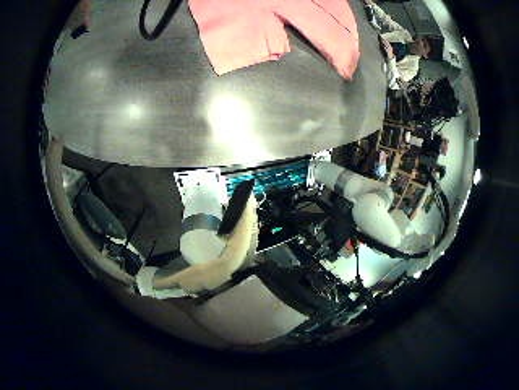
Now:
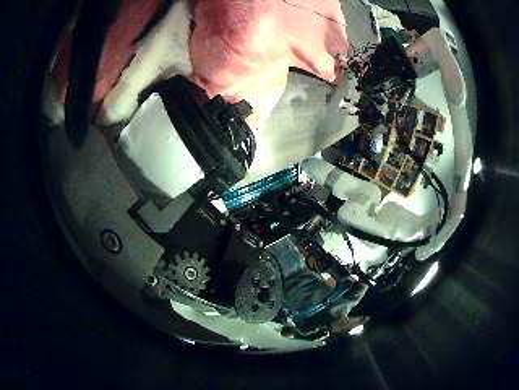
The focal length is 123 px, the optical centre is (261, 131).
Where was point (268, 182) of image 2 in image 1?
[276, 178]
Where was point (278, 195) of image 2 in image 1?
[283, 197]
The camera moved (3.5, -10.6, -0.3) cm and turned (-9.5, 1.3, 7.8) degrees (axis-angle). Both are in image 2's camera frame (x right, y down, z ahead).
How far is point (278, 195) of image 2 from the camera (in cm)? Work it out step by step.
Match in image 1: (283, 197)
Lens distortion: too large to triangulate
Depth ≈ 48.5 cm
